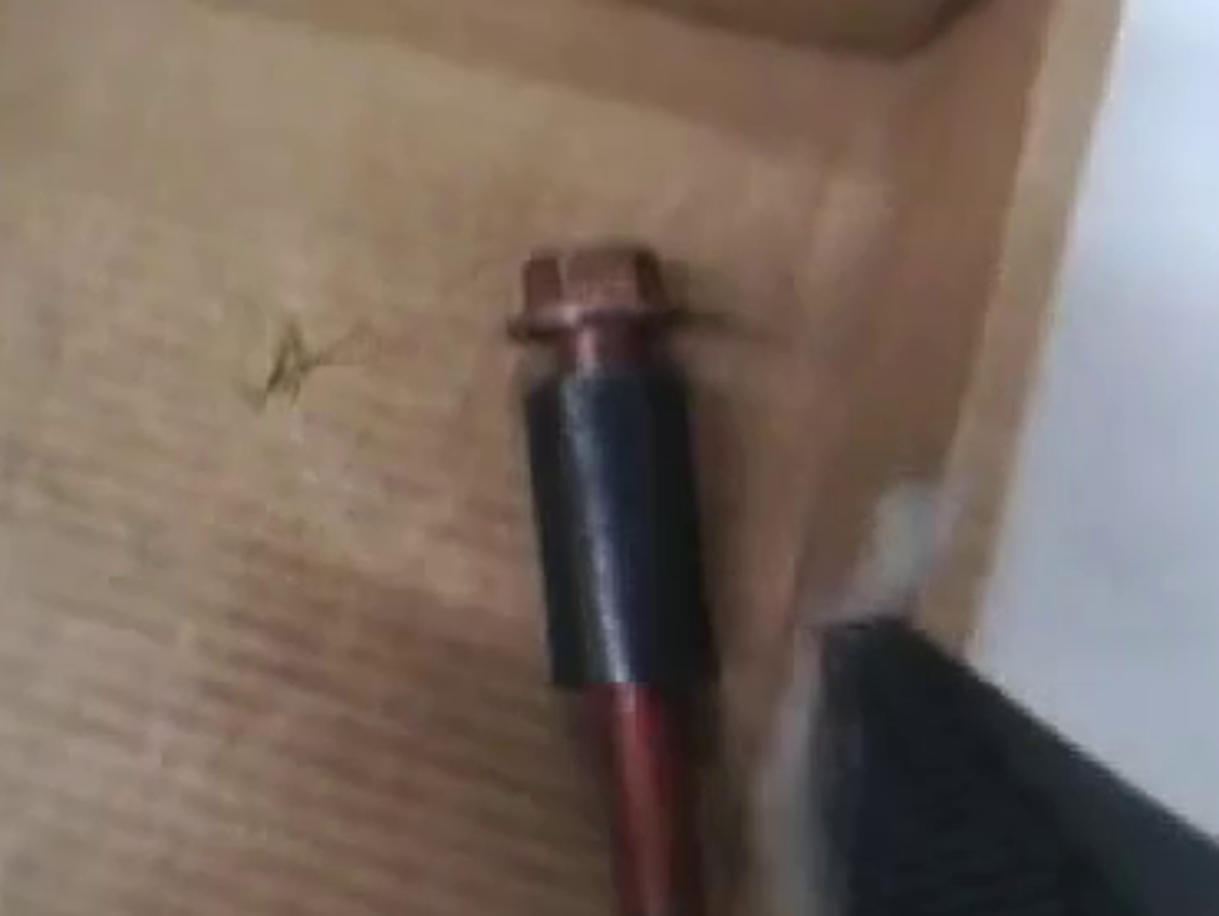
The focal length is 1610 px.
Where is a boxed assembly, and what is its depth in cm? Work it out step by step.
Position in the image: (611, 538)
Endpoints: (545, 602), (706, 585)
Size in the image = √((706 - 545)² + (602 - 585)²) = 162 px
True size ≈ 1.7 cm
Distance = focal length · true size / size in the image = 1610 · 1.7 / 162 = 16.9 cm
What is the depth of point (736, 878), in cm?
16.4
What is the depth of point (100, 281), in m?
0.190
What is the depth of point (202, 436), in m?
0.184
